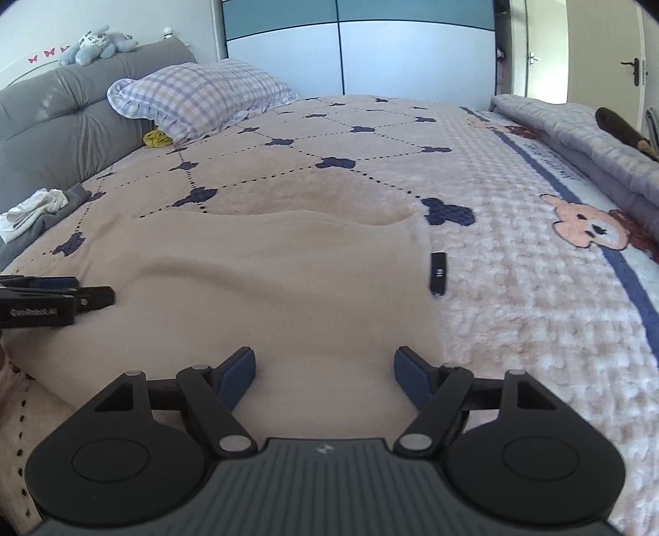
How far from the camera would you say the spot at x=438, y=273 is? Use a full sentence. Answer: From the viewpoint of this photo, the spot at x=438, y=273 is 200 mm away.
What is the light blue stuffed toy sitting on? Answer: The stuffed toy is sitting on top of the headboard of the bed.
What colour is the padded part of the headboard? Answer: The padded part of the headboard is grey.
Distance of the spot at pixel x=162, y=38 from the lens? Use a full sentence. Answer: The distance between the lens and the spot at pixel x=162, y=38 is 1002 mm.
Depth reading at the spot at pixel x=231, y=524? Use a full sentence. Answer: The spot at pixel x=231, y=524 appears at a camera distance of 35 mm.
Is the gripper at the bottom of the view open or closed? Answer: It is open.
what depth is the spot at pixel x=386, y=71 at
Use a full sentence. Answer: The z-distance from the camera to the spot at pixel x=386, y=71 is 1357 mm.
